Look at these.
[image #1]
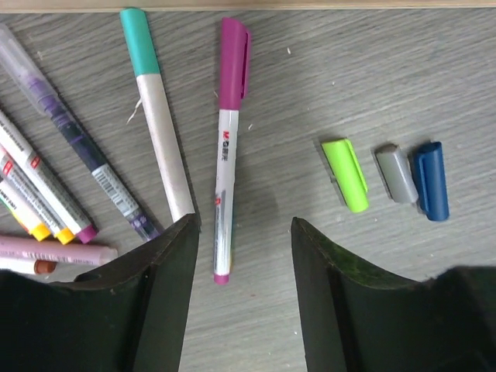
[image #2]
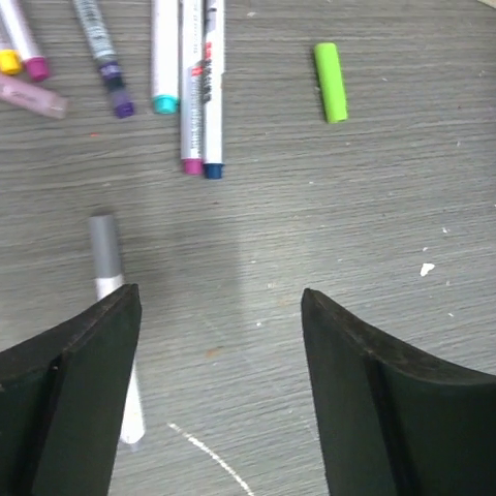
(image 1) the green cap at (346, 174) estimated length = 4.1 centimetres.
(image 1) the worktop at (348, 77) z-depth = 15.4 centimetres.
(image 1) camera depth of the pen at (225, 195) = 16.2 centimetres.
